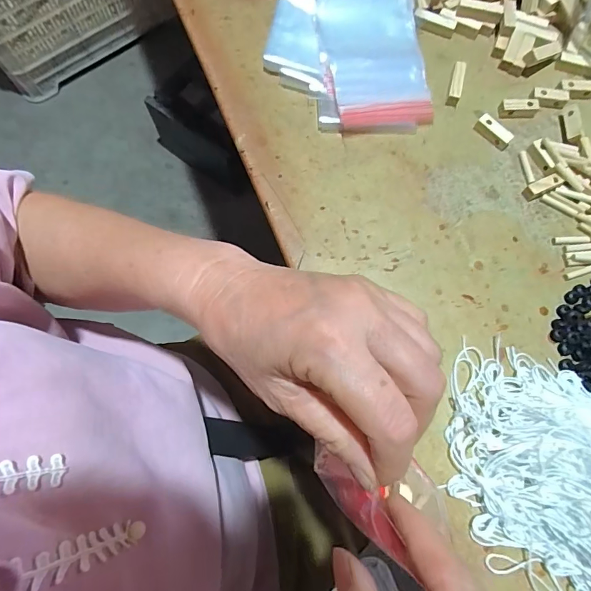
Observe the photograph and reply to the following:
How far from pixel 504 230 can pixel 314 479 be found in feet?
1.170

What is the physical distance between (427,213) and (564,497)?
211 millimetres

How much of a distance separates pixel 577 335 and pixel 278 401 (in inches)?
9.38

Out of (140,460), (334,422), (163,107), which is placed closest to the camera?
(334,422)

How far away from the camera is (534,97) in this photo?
346mm

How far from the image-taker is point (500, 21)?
36.7cm

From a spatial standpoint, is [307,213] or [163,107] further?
[163,107]

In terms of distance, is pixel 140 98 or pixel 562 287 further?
pixel 140 98

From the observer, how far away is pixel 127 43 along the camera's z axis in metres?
1.235

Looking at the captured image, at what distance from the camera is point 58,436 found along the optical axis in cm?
21.2

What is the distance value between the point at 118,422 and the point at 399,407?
0.181 meters

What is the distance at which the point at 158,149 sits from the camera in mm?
1214

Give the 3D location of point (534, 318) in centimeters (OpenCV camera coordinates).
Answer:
(17.9, 1.7, 29.9)

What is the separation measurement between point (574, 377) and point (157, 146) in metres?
1.223

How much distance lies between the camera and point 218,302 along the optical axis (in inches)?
7.60

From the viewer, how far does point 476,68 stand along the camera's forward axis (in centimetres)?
36.6

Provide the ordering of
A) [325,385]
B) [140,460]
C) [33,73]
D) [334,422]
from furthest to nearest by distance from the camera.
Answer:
[33,73]
[140,460]
[334,422]
[325,385]

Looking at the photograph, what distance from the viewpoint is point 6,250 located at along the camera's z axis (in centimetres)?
26.2

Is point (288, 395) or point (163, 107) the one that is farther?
point (163, 107)

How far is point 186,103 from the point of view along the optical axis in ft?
3.518

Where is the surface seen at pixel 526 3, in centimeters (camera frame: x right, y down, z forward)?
(21.3, -27.0, 36.6)

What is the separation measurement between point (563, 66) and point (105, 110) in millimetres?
1278

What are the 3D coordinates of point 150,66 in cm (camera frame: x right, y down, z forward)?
(-44.8, -70.5, 122.4)
